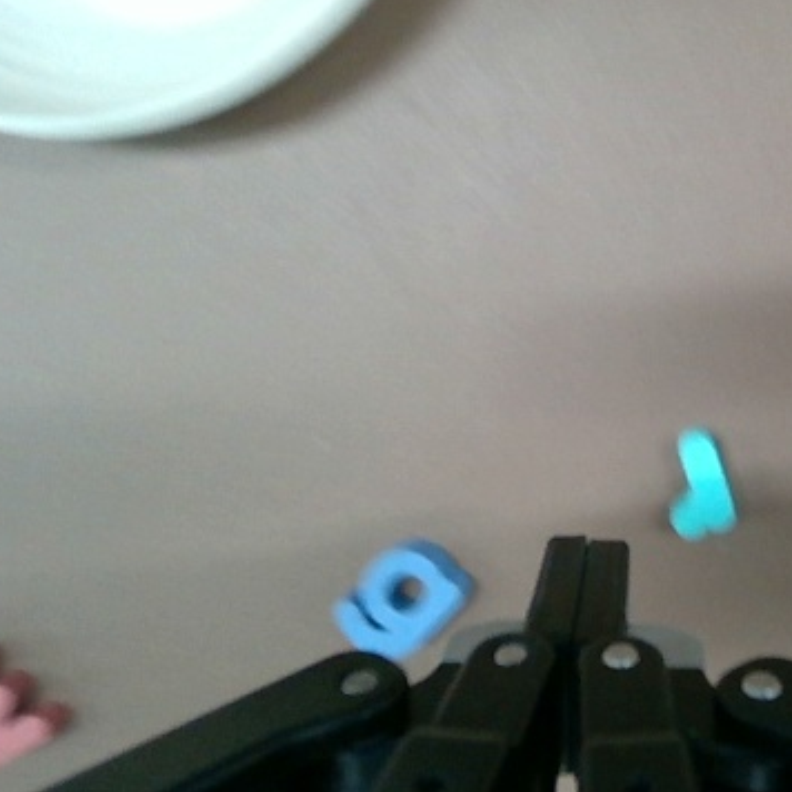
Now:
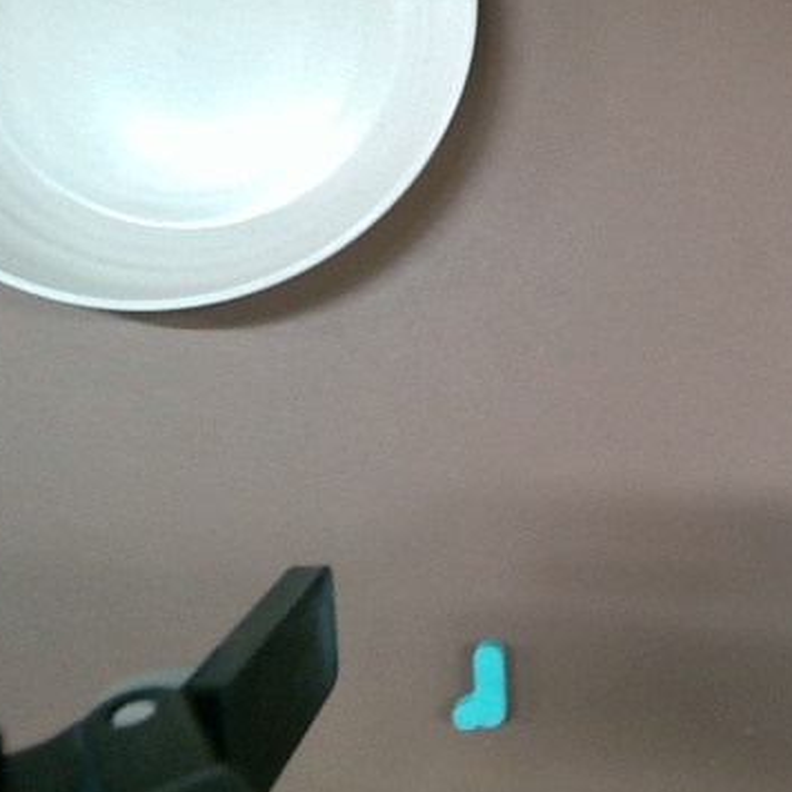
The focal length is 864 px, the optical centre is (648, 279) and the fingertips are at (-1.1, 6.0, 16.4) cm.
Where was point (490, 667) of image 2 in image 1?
[702, 458]
